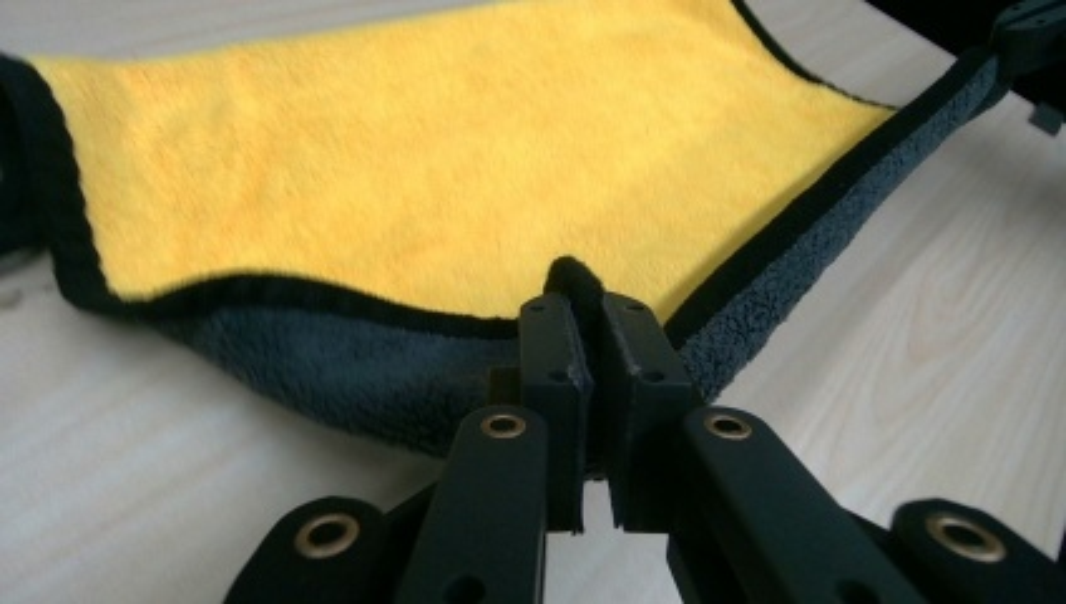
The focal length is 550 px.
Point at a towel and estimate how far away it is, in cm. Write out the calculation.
Pixel: (313, 197)
Endpoints: (56, 273), (899, 180)
Apparent size = sqrt((899 - 56)^2 + (273 - 180)^2) = 848 px
True size ≈ 29.2 cm
Depth = focal length * true size / apparent size = 550 * 29.2 / 848 = 18.9 cm
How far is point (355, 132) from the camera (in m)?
0.223
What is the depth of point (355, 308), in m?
0.169
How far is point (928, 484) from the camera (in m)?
0.193
